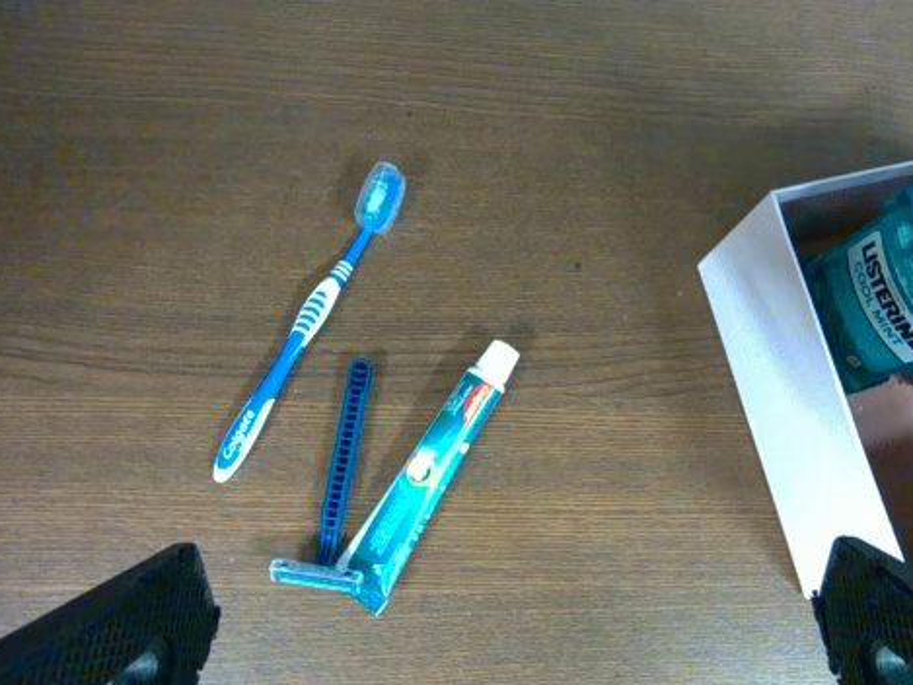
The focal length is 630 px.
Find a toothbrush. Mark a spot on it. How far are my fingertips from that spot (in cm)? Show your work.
Where the fingertips would meet: pixel (514, 574), depth ≈ 9.5 cm
Toothbrush: pixel (378, 203), depth ≈ 33.9 cm
Forward = object depth − fingertip depth = 33.9 − 9.5 = 24.4 cm
Right of the fingertips ≈ -7.5 cm
Down from the fingertips ≈ -11.3 cm
Total distance = √(forward² + right² + down²) = √(24.4² + (-7.5)² + (-11.3)²) = 27.9 cm
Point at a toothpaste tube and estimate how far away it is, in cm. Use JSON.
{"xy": [366, 573], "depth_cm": 30.2}
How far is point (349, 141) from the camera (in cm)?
36.9
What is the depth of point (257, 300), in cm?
34.3
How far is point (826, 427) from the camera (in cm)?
27.0
